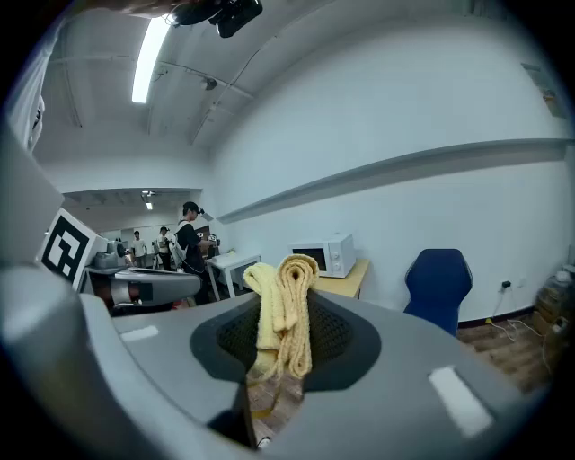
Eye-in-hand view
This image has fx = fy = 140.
- What is the distance between the camera and the spot at pixel <253, 197> in meters? No need to be exact.
- 1.8 metres
- Estimate the real-world distance between the spot at pixel <253, 197> and the spot at pixel <365, 187>. (Unit: meters) No need to be exact.
- 1.4 metres
- In this picture, how far from the camera is the spot at pixel <334, 249> in meters? No need to be exact.
- 0.8 metres
- Give the depth of the spot at pixel <311, 232> relative to the camera. (Unit: meters) No need to be exact.
- 1.5 metres
- Report the depth value at the spot at pixel <216, 133>. (Unit: meters) No need to be exact.
- 2.3 metres
